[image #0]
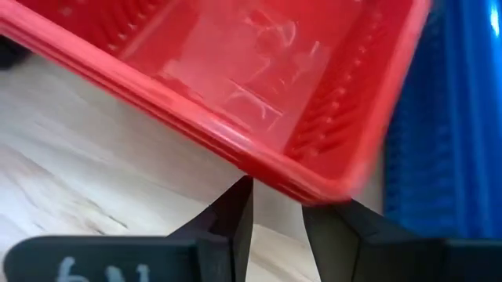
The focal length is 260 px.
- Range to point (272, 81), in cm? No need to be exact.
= 17
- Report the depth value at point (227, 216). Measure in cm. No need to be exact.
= 7
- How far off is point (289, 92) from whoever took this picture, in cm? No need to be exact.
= 17
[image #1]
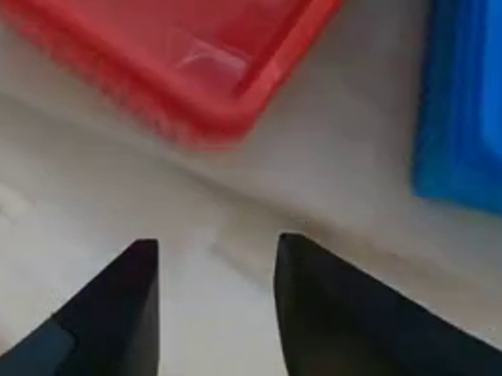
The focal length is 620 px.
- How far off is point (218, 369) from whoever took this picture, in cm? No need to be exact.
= 24
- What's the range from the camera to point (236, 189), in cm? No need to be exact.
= 26
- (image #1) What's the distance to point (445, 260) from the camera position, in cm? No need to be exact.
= 24
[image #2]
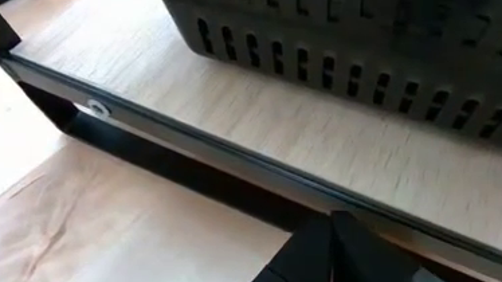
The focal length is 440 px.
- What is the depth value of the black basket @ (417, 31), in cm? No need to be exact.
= 9
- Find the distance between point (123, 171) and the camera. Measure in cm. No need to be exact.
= 16
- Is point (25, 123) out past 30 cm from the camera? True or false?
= False
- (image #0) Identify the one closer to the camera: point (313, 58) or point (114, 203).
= point (114, 203)
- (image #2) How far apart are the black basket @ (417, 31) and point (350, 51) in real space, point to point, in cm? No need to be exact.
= 2
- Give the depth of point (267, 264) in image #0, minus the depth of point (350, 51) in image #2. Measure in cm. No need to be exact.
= 5
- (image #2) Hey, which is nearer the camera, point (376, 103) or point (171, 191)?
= point (376, 103)
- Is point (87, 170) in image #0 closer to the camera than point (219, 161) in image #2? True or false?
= False
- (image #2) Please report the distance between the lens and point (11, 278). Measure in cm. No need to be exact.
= 14
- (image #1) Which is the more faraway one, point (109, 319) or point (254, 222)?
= point (254, 222)
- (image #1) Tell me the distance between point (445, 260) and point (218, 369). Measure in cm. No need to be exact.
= 9
